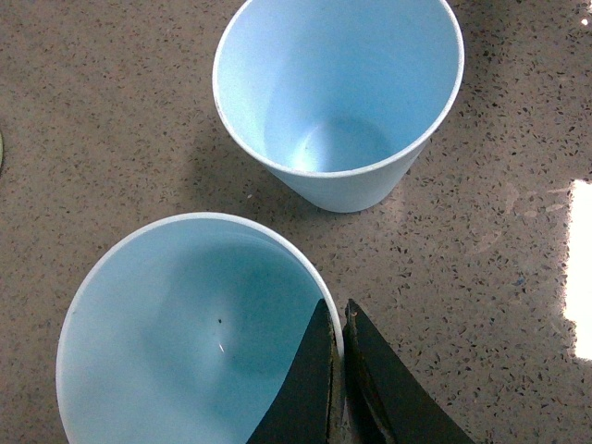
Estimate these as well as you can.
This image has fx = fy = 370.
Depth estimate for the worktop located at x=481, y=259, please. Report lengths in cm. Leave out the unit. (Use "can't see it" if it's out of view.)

17.4

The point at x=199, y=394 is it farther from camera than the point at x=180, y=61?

no

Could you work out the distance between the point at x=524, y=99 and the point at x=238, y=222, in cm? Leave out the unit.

17.3

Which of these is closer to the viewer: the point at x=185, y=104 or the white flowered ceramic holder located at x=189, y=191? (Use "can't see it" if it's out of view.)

can't see it

